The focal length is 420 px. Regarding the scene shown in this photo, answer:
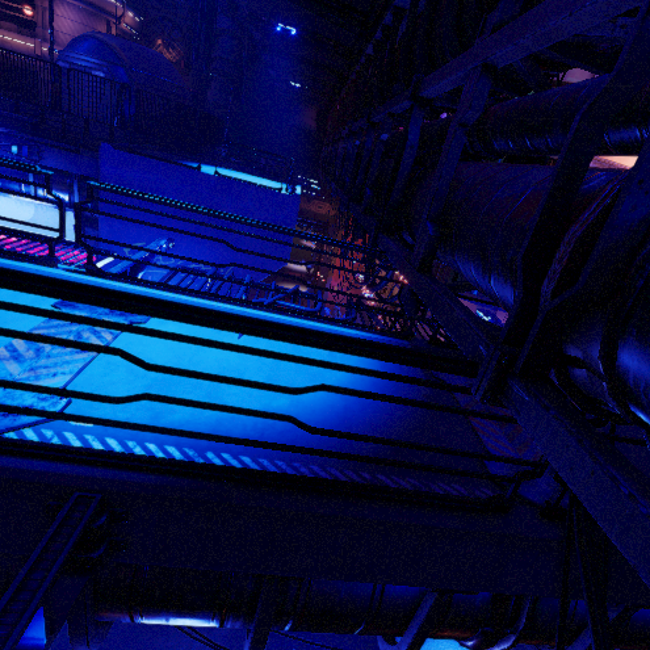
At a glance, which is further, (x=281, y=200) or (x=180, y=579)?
(x=281, y=200)

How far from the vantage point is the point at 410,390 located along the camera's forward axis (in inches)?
213

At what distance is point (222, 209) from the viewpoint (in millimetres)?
17150

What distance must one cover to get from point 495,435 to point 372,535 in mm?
2414

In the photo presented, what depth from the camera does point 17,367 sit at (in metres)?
4.03

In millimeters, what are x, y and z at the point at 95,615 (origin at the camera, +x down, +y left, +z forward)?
(2599, 2040, 3694)

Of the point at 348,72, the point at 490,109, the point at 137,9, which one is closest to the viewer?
the point at 490,109

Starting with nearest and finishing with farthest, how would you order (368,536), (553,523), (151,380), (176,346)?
(368,536), (553,523), (151,380), (176,346)

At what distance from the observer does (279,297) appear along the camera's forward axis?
7786mm

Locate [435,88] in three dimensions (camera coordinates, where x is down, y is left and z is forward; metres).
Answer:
(-3.00, -1.43, 5.56)

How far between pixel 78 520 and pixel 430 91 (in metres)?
6.11

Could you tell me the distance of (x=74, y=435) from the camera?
11.1ft

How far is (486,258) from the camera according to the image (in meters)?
3.67

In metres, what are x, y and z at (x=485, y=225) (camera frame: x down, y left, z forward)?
(-0.88, -1.45, 3.77)

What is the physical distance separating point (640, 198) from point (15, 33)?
45577mm

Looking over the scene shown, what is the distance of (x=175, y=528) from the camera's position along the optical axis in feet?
9.50

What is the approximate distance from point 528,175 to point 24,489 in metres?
4.48

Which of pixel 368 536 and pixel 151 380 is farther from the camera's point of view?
pixel 151 380

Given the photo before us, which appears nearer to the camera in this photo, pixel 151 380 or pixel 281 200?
pixel 151 380

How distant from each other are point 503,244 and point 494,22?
2097 mm

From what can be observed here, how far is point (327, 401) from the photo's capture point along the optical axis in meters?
4.70

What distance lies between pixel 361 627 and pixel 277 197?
50.8 ft

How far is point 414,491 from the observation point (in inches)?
127
